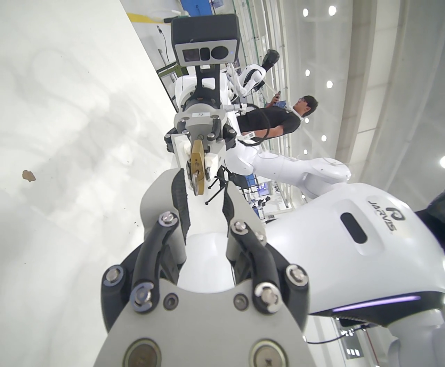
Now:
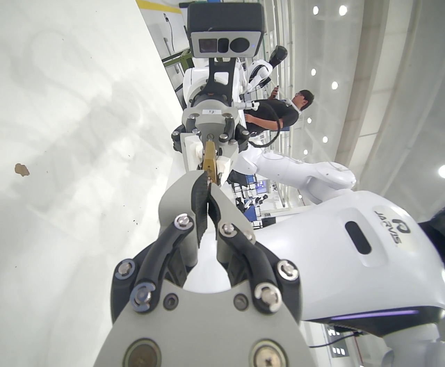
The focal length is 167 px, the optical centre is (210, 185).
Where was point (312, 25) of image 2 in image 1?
[303, 27]
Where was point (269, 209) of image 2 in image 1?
[272, 211]
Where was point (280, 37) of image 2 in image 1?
[272, 41]
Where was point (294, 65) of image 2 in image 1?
[288, 67]
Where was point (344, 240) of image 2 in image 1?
[340, 231]
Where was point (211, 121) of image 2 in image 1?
[200, 122]
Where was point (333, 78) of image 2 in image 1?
[327, 77]
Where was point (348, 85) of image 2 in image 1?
[343, 83]
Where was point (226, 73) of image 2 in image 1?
[213, 79]
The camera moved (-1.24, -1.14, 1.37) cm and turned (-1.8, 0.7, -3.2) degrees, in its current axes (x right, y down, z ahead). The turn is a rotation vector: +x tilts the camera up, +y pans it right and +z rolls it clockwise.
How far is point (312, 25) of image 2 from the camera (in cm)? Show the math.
Match in image 1: (303, 27)
Lens distortion: too large to triangulate
Estimated depth ≈ 365.8 cm
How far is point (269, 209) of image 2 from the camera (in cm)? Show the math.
Match in image 1: (272, 211)
Lens distortion: small
Corrected for the turn = (272, 211) rotated by (1.8, -0.7, 3.2) degrees = (268, 209)
Disparity in x = 268 − 269 = -1 px, too small to triangulate
Estimated depth ≈ 540.8 cm
